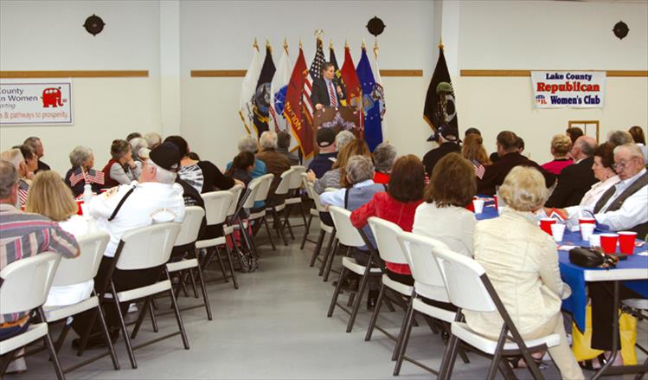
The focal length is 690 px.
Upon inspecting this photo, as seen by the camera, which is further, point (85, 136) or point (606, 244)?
point (85, 136)

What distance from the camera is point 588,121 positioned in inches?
423

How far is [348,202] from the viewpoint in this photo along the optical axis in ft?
16.1

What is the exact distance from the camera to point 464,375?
3.69 metres

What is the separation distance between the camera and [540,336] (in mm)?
2896

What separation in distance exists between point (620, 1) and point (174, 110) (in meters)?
6.92

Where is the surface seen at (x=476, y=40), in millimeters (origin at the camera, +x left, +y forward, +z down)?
(-2278, 10328, -2240)

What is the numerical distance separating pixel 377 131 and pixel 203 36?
280cm

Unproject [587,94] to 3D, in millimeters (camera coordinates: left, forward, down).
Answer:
(-4084, 10719, -1478)

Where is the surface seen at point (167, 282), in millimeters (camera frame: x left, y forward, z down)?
(915, 4031, 541)

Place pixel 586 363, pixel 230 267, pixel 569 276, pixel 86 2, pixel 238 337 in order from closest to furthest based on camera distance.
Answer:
pixel 569 276
pixel 586 363
pixel 238 337
pixel 230 267
pixel 86 2

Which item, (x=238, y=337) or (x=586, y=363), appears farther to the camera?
(x=238, y=337)

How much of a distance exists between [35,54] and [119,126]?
4.87 feet

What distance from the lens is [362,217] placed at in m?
4.21

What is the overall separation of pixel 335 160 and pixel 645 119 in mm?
6711

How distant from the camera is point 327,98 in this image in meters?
9.28

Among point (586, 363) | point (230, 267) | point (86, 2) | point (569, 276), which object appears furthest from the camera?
point (86, 2)

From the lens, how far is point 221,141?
9992mm

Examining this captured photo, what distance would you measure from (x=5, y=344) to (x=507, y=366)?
7.36 ft

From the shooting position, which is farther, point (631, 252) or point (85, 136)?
point (85, 136)

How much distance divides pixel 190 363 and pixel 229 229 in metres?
1.99

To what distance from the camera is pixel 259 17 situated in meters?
9.86

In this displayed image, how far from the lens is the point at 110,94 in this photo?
9.73m
